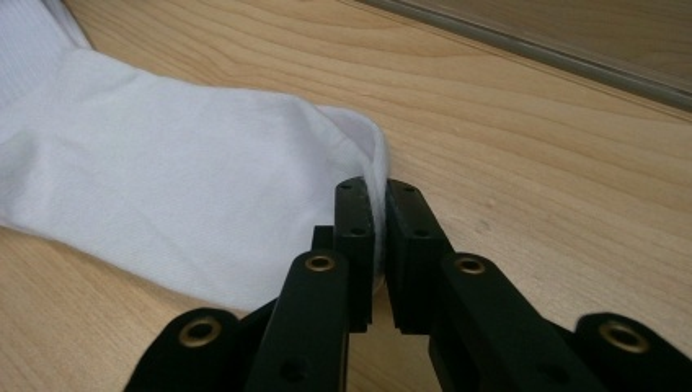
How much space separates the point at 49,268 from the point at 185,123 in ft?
0.24

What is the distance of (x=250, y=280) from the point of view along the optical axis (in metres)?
0.10

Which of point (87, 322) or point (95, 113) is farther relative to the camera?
point (95, 113)

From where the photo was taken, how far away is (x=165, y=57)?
17.8 cm

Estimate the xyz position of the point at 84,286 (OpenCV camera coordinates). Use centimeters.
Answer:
(-9.3, 3.2, 12.6)

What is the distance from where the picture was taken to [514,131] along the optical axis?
0.14 meters

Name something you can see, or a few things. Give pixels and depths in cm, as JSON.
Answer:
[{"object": "sock", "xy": [164, 178], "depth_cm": 13.3}]

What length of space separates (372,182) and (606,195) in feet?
0.28

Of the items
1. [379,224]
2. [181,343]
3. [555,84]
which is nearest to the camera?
[181,343]

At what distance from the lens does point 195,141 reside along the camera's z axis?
142 mm

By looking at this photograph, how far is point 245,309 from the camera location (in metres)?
0.10

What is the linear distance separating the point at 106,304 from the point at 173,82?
0.10 metres

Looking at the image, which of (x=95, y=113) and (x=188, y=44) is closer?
(x=95, y=113)

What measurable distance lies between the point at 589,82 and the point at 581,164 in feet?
0.14

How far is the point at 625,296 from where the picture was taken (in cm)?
10.9

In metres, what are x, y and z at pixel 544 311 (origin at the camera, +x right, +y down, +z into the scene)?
(0.062, 0.036, 0.109)

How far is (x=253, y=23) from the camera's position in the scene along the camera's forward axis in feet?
0.61

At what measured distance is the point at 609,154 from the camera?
5.19 inches
